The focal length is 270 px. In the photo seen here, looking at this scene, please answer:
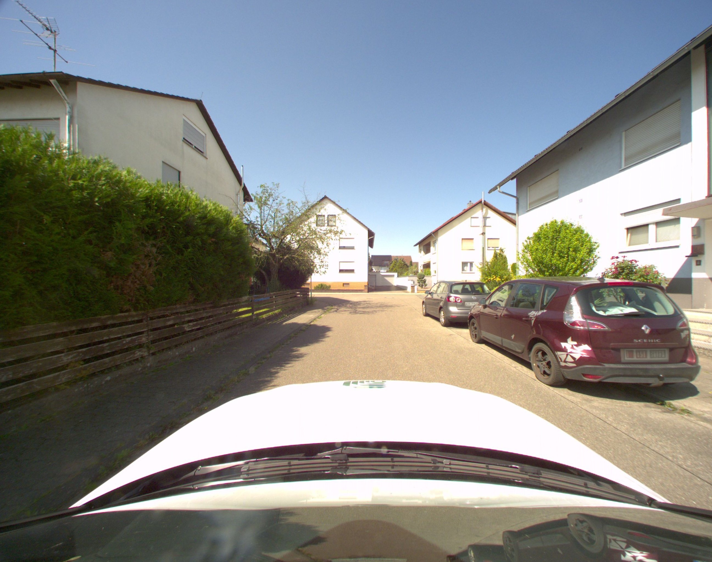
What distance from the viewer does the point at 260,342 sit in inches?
262

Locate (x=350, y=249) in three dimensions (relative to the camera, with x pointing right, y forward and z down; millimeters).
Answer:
(-1323, 32056, -3540)

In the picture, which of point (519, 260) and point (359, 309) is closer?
point (519, 260)

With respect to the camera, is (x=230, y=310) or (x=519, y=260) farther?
(x=519, y=260)

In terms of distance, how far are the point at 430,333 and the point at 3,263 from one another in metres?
7.68

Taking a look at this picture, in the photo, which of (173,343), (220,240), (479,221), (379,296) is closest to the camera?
(173,343)

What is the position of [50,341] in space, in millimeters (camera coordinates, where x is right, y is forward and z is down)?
(-3749, 3220, 737)

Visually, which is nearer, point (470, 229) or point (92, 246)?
point (92, 246)

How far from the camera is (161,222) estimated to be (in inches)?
183

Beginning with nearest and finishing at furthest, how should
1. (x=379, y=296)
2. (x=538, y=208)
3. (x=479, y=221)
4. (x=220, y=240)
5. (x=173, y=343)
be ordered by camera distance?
(x=173, y=343)
(x=220, y=240)
(x=538, y=208)
(x=379, y=296)
(x=479, y=221)

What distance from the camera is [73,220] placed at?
3189 millimetres

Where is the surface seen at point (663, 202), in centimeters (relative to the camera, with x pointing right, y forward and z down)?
(907, 798, -227)

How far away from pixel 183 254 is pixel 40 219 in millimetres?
2296

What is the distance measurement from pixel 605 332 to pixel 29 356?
6.85 m

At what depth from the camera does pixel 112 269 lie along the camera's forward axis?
374 centimetres

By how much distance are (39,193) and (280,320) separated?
787 cm

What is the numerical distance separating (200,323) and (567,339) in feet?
22.5

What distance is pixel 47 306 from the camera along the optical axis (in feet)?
10.2

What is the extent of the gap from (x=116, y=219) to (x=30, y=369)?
204cm

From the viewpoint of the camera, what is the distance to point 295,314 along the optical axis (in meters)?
11.9

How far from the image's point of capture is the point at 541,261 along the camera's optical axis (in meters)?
8.32

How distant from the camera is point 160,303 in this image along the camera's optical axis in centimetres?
473

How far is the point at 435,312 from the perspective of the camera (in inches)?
392
